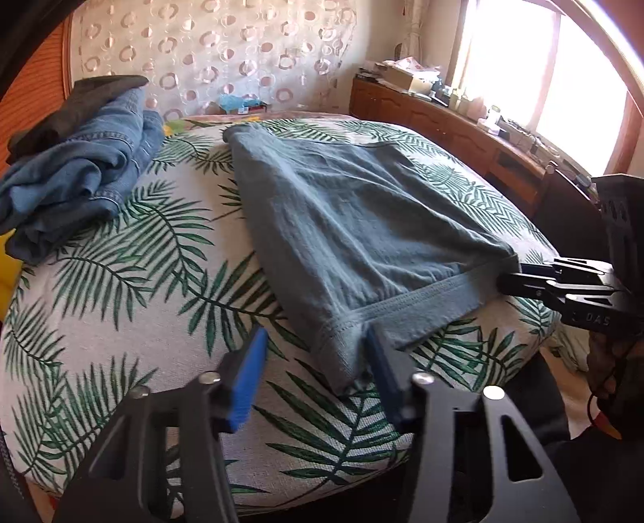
Query: At what distance from the camera does pixel (266, 242) appear?
Result: Around 160 mm
Query: Distance from camera to pixel (459, 108) minus distance to pixel (357, 150): what is it?
Result: Around 961 mm
Query: Find out if pixel (151, 104) is farther than 600 mm from the camera
Result: Yep
